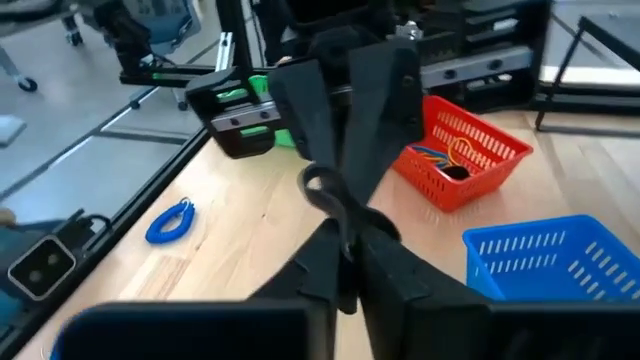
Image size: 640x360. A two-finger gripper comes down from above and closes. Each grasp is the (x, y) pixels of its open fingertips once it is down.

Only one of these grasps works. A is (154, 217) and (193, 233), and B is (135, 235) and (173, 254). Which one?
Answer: A

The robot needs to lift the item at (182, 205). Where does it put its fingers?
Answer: [[147, 222], [200, 224]]

